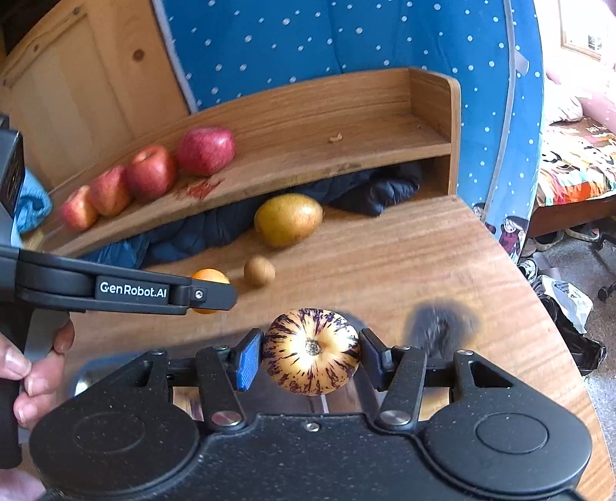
Can you confirm whether the small brown fruit seen at (260,272) is narrower than 53 millimetres? Reply YES or NO. YES
In this image, would the dark blue cloth seen at (366,192) be right or left of the small brown fruit seen at (260,272)? right
Which vertical direction in the frame gets the dark blue cloth seen at (366,192) over to the small brown fruit seen at (260,272)? down
